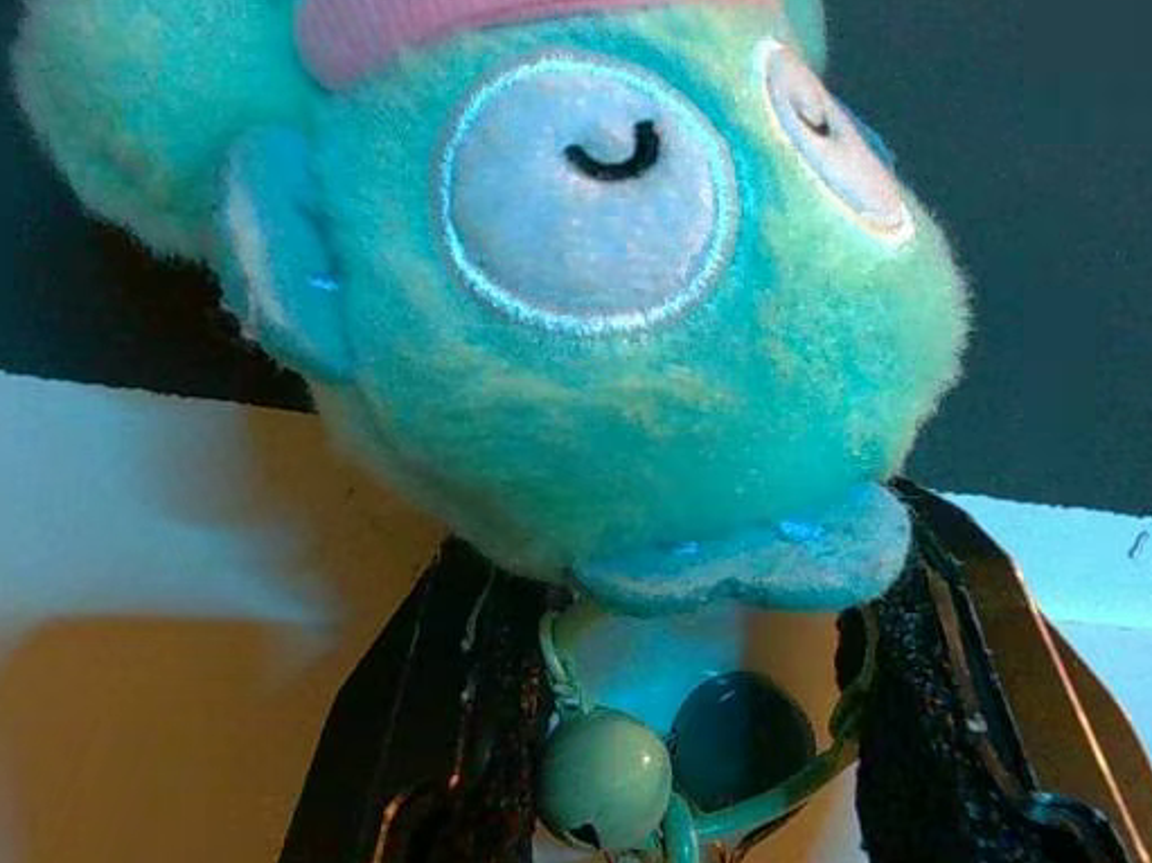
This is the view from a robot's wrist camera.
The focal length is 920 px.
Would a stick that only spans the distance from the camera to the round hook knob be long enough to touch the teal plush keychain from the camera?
yes
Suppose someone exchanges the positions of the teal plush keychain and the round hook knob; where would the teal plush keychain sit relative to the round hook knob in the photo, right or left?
right
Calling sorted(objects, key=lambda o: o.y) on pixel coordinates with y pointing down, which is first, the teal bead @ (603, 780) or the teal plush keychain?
the teal plush keychain
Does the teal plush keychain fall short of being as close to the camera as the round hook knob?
no
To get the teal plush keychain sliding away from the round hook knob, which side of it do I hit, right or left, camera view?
right
